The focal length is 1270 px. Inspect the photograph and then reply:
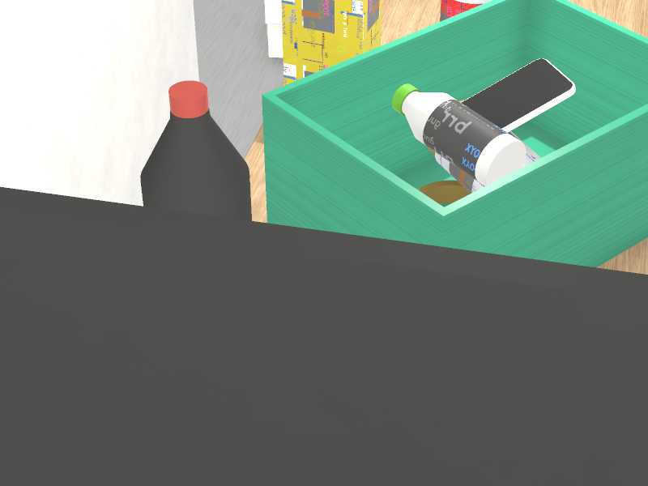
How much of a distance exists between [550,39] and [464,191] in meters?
0.211

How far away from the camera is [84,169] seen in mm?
1936

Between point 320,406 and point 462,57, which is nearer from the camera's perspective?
point 320,406

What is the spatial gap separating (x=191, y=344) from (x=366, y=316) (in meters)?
0.104

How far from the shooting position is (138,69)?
2110 mm

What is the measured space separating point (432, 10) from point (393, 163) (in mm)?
416

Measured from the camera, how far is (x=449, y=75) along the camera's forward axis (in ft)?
4.601

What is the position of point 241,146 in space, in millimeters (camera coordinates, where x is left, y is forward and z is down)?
(167, 2584, -197)

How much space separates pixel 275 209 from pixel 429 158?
227 millimetres

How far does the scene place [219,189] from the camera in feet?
3.266

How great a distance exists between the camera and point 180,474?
29.79 inches

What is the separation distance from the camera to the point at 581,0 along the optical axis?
1.771 meters

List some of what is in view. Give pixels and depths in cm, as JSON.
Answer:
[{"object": "bottle", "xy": [460, 134], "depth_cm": 121.1}]

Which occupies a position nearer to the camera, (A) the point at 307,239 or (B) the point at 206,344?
(A) the point at 307,239

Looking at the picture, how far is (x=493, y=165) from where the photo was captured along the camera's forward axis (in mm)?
1191

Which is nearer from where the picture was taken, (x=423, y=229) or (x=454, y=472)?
(x=454, y=472)

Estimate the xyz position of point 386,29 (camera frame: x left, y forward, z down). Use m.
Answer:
(-0.084, 1.707, -0.287)

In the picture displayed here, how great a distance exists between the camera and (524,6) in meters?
1.429
